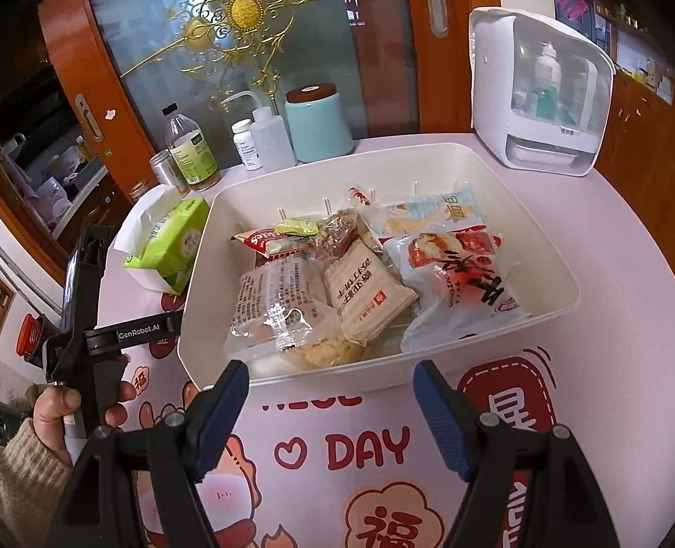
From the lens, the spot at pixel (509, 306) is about 15.1 cm away.
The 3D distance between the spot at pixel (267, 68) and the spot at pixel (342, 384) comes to 54.3 cm.
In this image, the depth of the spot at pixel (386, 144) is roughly 47.7 cm.
